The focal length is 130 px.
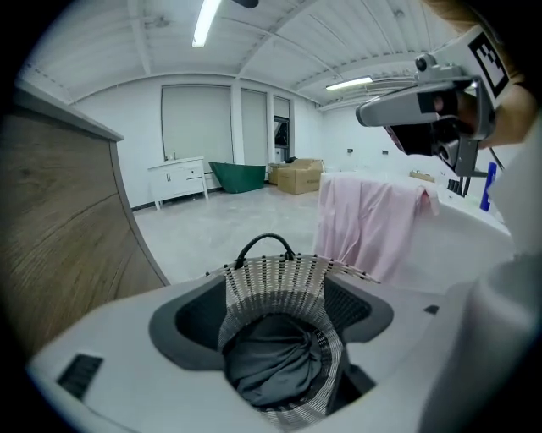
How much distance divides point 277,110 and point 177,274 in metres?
4.237

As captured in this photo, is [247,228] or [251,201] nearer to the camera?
[247,228]

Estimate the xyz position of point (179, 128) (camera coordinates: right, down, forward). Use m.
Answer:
(-1.958, -1.821, 2.032)

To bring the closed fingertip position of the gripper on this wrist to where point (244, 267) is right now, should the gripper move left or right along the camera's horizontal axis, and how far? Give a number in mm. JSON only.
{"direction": "left", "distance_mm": 77}

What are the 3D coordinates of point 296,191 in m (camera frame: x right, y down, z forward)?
(0.436, -0.450, 2.351)

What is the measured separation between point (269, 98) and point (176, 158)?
109.03 inches

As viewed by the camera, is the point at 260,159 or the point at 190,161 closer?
the point at 190,161

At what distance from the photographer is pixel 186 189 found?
2070 millimetres

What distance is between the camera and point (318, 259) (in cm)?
29.9

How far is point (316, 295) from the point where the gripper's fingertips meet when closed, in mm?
308

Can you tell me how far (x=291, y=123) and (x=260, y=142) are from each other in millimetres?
1267

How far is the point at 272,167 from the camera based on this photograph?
3.007 m

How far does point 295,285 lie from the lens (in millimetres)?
339

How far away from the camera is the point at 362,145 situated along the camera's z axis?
3.172 m

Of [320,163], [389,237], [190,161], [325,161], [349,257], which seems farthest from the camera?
[325,161]

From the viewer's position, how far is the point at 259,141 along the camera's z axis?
3.139 meters

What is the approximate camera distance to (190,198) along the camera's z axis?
242.4 centimetres

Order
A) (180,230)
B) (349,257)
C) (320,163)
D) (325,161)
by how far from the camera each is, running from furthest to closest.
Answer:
(325,161), (320,163), (180,230), (349,257)

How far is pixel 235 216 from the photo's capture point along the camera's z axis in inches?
59.76

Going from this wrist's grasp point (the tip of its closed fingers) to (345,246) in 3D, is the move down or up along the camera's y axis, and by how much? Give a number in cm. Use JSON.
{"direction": "down", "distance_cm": 5.0}

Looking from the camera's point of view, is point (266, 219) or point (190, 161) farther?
point (190, 161)

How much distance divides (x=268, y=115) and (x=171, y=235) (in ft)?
11.593

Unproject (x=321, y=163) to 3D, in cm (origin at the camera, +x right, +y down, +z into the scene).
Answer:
(100.6, -109.4, 250.0)

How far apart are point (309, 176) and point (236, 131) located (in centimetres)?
199.7

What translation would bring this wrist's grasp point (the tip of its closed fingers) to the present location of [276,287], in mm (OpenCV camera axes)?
(1, 154, 228)

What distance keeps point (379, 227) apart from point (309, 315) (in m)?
0.355

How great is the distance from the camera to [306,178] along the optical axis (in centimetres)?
235.1
